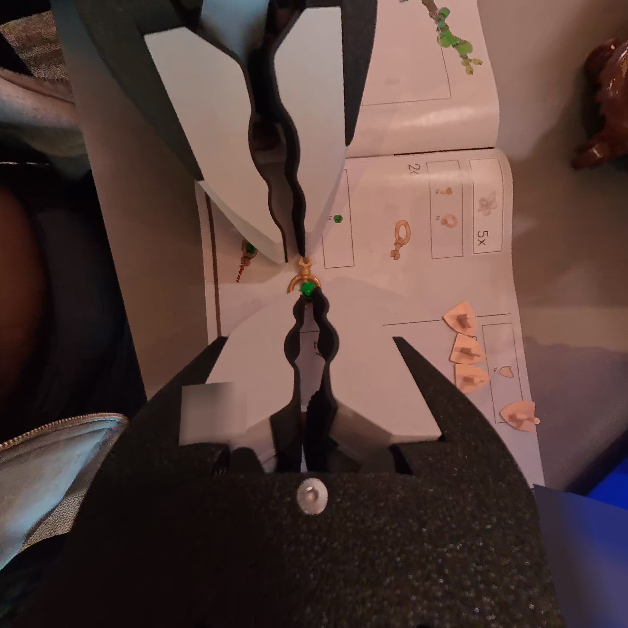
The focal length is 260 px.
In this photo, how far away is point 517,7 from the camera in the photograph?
0.536 feet

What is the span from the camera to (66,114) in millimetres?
218

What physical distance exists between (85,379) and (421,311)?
0.884 ft

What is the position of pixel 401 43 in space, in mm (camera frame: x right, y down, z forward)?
(54, -165, 161)

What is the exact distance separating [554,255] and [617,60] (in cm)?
10.1

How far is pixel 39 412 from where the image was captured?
7.92 inches

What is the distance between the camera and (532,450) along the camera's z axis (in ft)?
0.48

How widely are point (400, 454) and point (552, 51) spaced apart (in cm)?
25.3

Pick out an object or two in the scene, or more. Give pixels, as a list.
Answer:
- ring (294, 284)

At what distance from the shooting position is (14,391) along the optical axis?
18.0 cm

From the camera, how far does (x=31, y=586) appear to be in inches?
7.03

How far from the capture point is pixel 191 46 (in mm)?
83

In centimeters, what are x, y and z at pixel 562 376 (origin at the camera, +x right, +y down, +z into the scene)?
(14.1, 3.5, 14.9)

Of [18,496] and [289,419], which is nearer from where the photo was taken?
[289,419]

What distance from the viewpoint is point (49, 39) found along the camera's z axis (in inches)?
36.18

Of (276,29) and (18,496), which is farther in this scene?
(18,496)

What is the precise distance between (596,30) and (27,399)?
0.45 meters
